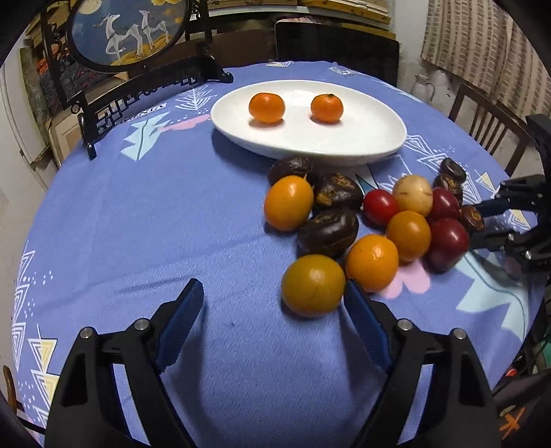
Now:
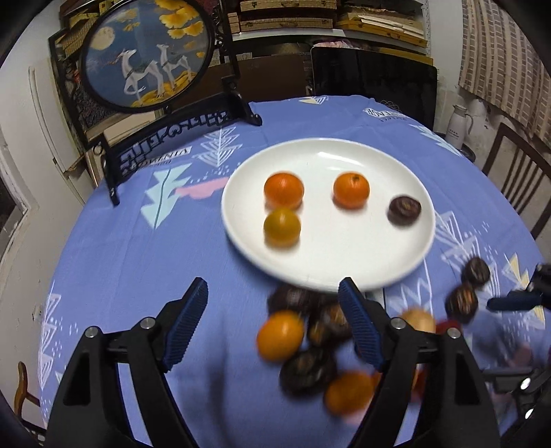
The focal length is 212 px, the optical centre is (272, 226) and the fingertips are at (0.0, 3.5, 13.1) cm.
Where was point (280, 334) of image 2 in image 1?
[288, 194]
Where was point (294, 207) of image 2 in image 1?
[277, 120]
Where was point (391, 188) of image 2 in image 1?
[362, 112]
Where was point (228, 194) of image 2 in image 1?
[214, 112]
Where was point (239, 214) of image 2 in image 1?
[227, 126]
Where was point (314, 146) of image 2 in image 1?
[289, 85]
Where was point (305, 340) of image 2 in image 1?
[312, 211]
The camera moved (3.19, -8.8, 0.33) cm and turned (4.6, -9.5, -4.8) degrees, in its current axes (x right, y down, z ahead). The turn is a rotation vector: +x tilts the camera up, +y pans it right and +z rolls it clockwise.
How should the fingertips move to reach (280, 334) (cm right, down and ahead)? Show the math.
In image 1: (288, 194)
Lens distortion: too large to triangulate
Depth by eye ≈ 13.7 cm
Right of the camera ≈ 0.5 cm
Down from the camera ≈ 7.6 cm
Offset = (right, down, depth) − fingertips = (0.5, 7.6, 13.7) − (0.0, 3.5, 13.1) = (0.5, 4.1, 0.6) cm
Would the fingertips close on that exact spot? no
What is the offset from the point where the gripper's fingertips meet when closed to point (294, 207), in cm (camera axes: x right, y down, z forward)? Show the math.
In image 1: (277, 120)
Lens distortion: too large to triangulate
Depth by eye ≈ 24.2 cm
Right of the camera = (x − centre x) × depth ÷ focal length = (294 − 272) × 24.2 ÷ 212 = 2.5 cm
Down from the camera = (y − centre y) × depth ÷ focal length = (207 − 226) × 24.2 ÷ 212 = -2.2 cm
Offset = (right, down, depth) − fingertips = (2.5, -2.2, 24.2) − (0.0, 3.5, 13.1) = (2.5, -5.7, 11.1) cm
Would the fingertips close on that exact spot? no
